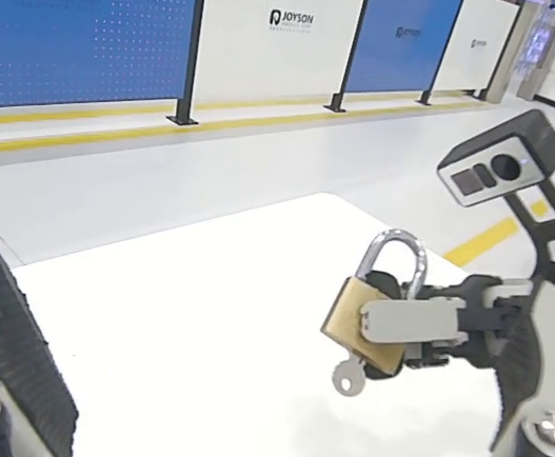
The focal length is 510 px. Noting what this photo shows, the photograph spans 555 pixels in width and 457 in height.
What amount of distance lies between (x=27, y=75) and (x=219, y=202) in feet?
3.27

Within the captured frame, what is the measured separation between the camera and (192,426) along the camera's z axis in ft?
1.40

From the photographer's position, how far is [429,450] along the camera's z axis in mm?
458

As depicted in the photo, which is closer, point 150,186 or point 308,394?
point 308,394

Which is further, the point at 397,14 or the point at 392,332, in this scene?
the point at 397,14

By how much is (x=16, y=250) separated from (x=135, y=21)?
53.54 inches

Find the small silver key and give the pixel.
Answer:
(345, 375)

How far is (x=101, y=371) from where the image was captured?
1.506 feet

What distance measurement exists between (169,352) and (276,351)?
0.11 meters

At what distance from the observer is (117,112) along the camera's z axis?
2.71 m

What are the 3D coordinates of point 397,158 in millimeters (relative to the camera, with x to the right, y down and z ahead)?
(749, -436, 3163)

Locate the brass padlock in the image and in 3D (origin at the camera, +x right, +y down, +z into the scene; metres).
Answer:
[350,323], at (0.037, 0.049, 0.254)

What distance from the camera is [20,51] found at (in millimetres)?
2136

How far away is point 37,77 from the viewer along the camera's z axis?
7.343 ft

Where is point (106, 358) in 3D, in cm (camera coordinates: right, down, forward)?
(-16.2, 12.4, 47.3)

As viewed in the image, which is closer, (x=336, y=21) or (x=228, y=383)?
(x=228, y=383)

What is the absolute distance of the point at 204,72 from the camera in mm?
2891

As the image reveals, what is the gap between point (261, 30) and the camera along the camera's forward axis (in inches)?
119.89

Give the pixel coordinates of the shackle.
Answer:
(393, 255)

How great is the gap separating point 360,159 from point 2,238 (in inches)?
78.93
